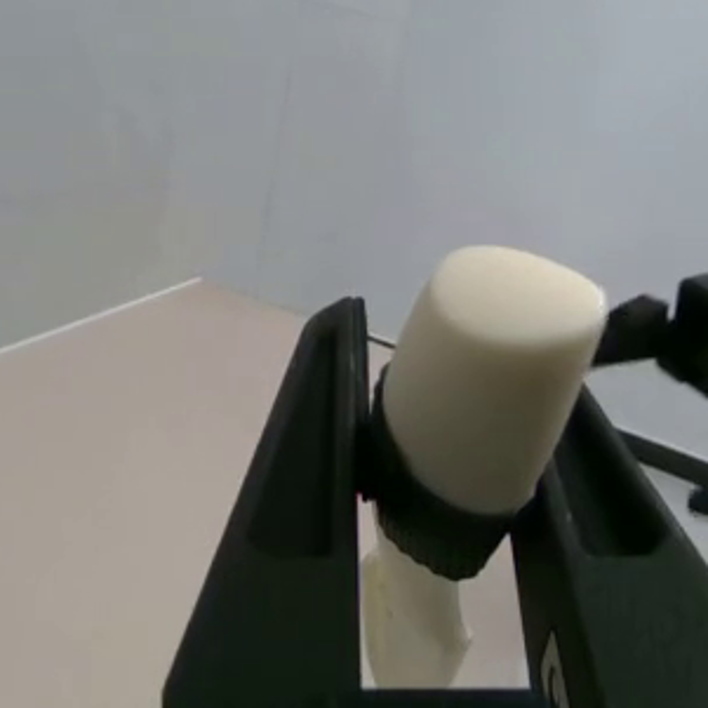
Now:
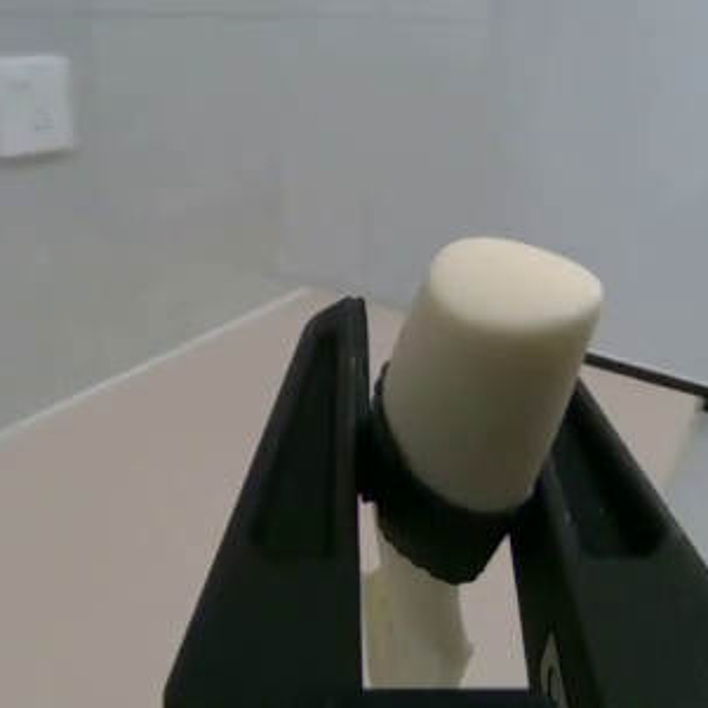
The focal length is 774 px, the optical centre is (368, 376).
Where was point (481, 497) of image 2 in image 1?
on the gripper
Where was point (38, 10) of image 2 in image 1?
out of view
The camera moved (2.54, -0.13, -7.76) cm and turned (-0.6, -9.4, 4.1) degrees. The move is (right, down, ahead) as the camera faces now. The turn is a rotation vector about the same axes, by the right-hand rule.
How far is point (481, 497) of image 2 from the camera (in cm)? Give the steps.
In image 1: it moves with the camera, so can't triangulate
Estimated depth ≈ 8.4 cm
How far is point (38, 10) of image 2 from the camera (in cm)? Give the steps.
In image 1: out of view, so can't triangulate
Estimated depth ≈ 70.2 cm
